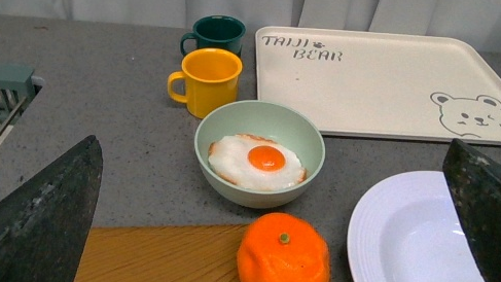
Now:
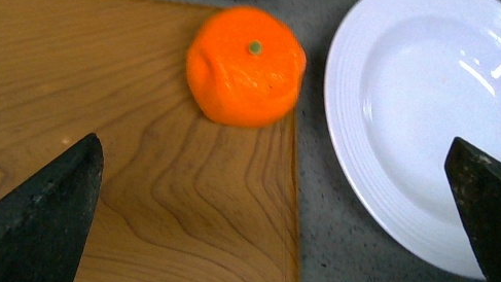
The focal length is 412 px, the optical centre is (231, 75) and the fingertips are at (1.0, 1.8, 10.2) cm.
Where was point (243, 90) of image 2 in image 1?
[282, 273]
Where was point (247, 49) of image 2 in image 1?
[279, 240]
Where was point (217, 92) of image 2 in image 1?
[263, 277]
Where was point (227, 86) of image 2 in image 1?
[270, 271]
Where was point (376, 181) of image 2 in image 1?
out of view
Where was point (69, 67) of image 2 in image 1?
out of view
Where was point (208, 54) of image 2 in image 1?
[251, 249]
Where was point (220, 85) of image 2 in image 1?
[264, 271]
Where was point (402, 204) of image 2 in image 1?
out of view
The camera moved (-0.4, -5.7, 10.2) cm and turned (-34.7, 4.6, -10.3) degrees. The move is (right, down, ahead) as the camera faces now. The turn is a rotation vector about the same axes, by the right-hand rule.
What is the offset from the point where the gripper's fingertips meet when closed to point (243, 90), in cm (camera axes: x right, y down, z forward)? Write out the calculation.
Same point in image 1: (282, 273)
Lens distortion: small
With the camera's turn undone = (282, 273) rotated by (34.7, -4.6, 10.3) degrees = (234, 13)
Disparity in y = 13 - 90 = -77 px
Pixels from centre = 13 - 75 = -62 px
Depth = (focal length * move down - pixels from centre * move ahead) / disparity = (412 * (-5.7) - (-62) * 10.2) / (-77) = (-2348.4 - (-632.4)) / (-77) = -1716 / (-77) = 22.3 cm
Right of the camera = (x - centre x) * depth / focal length = (243 - 231) * 22.3 / 412 = 0.6 cm
Down from the camera = (y - centre y) * depth / focal length = (90 - 75) * 22.3 / 412 = 0.8 cm
From the fingertips = (right, down, depth) - fingertips = (0.6, 0.8, 22.3) - (1.0, 1.8, 10.2) = (-0.4, -1.0, 12.1) cm
Would the fingertips close on that exact spot? no
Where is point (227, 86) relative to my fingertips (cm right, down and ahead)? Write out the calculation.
Same point in image 1: (270, 271)
Lens distortion: small
With the camera's turn undone = (270, 271) rotated by (34.7, -4.6, 10.3) degrees = (223, 9)
Disparity in y = 9 - 86 = -77 px
Pixels from centre = 9 - 75 = -66 px
Depth = (focal length * move down - pixels from centre * move ahead) / disparity = (412 * (-5.7) - (-66) * 10.2) / (-77) = (-2348.4 - (-673.2)) / (-77) = -1675.2 / (-77) = 21.8 cm
Right of the camera = (x - centre x) * depth / focal length = (227 - 231) * 21.8 / 412 = -0.2 cm
Down from the camera = (y - centre y) * depth / focal length = (86 - 75) * 21.8 / 412 = 0.6 cm
From the fingertips = (right, down, depth) - fingertips = (-0.2, 0.6, 21.8) - (1.0, 1.8, 10.2) = (-1.2, -1.2, 11.6) cm
Would the fingertips close on that exact spot? no
